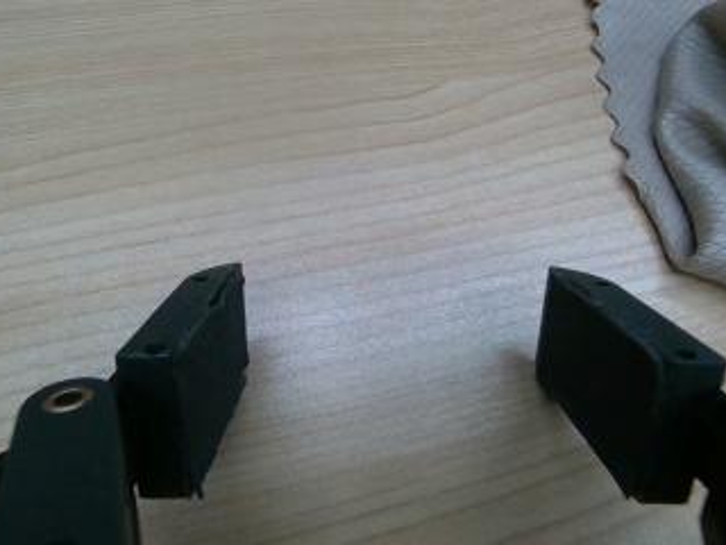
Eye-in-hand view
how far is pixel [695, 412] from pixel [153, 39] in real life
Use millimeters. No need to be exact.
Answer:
Looks like 175 mm.
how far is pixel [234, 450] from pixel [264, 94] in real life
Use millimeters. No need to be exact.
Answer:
Looks like 103 mm.
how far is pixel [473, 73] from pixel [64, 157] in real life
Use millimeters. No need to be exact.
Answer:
Looks like 123 mm.
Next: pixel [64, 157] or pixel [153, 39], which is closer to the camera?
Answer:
Pixel [64, 157] is in front.
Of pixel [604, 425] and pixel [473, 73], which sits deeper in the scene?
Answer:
Pixel [473, 73] is more distant.
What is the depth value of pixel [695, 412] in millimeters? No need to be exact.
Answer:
Its depth is about 64 mm.
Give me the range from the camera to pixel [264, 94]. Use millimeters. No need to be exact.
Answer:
Depth: 148 mm.
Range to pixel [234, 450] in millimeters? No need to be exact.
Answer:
Around 96 mm.
